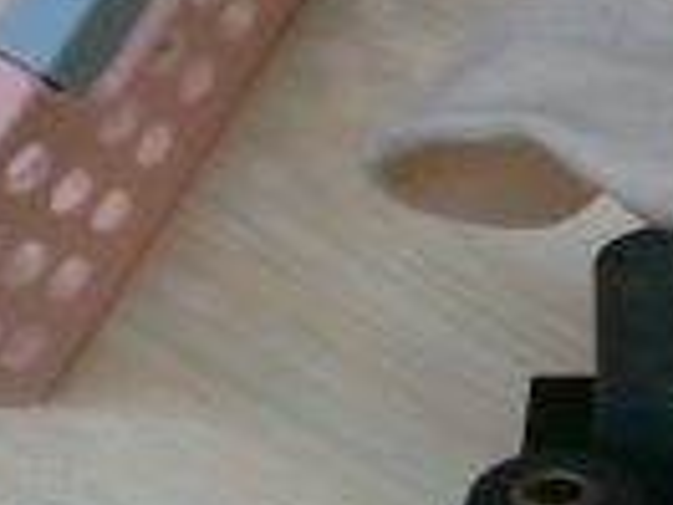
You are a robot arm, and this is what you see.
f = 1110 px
A string stretched from the point at (x=379, y=201) to the basket at (x=165, y=150) would measure 4.3 cm.
The camera sees the basket at (x=165, y=150) at a depth of 23.4 cm.
The range from the camera to the point at (x=84, y=175) is 21.5 cm.
The distance from the camera to the point at (x=150, y=374) comes out to 24.3 cm.
The vector from the point at (x=211, y=431) to the point at (x=150, y=374) has a length of 1.8 cm.
Relative to the camera, the point at (x=517, y=354) sits at a depth of 22.2 cm.
